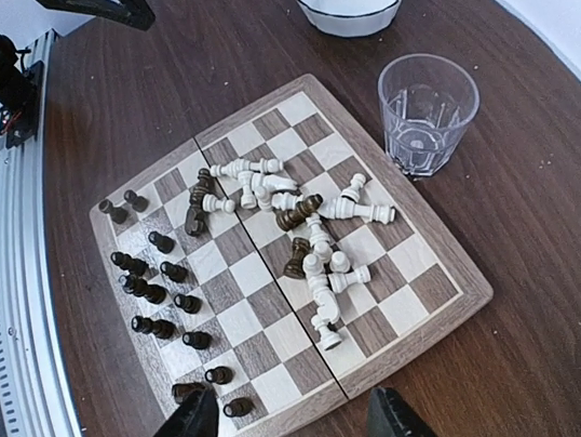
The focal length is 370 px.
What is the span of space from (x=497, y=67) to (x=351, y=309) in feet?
1.11

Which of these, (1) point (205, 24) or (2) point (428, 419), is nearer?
(2) point (428, 419)

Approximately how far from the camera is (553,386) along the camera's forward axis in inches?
9.48

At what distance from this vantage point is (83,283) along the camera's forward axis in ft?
1.16

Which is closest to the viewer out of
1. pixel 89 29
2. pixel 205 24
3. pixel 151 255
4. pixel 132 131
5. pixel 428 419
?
pixel 428 419

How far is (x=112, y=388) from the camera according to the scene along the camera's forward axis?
306mm

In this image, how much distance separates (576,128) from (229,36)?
1.511ft

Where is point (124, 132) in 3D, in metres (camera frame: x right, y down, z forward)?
(-0.211, -0.108, 0.425)

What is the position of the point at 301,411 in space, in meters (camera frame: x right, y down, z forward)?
(0.009, 0.147, 0.253)

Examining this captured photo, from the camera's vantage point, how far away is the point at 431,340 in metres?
0.26

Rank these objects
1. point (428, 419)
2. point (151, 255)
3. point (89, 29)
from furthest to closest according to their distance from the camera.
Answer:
point (89, 29), point (151, 255), point (428, 419)

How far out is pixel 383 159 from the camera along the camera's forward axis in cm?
32.2

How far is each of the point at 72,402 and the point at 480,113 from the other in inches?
21.03

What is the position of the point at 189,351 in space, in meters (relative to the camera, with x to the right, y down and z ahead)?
(-0.084, 0.111, 0.286)

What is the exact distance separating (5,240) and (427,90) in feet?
1.79

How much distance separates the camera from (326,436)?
0.27m

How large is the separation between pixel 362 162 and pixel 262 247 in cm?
11.6

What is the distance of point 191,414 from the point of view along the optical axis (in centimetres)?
7.6

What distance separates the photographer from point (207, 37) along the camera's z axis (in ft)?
1.54

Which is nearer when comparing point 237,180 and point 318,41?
point 237,180

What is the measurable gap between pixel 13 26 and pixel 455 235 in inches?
34.29

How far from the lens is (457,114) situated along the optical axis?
0.963 ft
